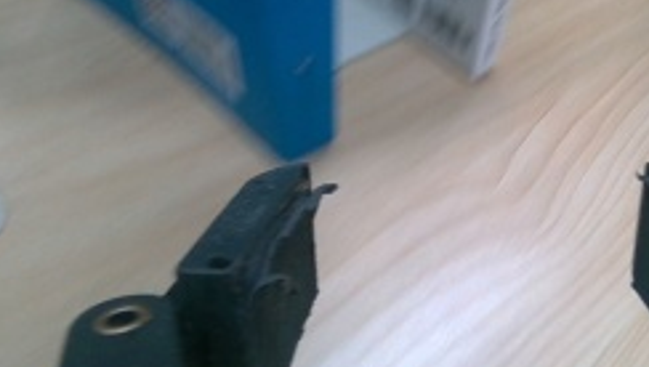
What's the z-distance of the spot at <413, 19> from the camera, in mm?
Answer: I'd say 283 millimetres.
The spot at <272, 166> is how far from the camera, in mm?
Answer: Depth: 238 millimetres.
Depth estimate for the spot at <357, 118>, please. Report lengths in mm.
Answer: Its depth is about 254 millimetres.
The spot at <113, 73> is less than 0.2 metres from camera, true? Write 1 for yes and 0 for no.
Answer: 0
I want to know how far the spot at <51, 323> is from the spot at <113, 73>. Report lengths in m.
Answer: Looks like 0.117 metres.
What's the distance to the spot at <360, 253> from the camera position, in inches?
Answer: Its depth is about 8.4 inches.
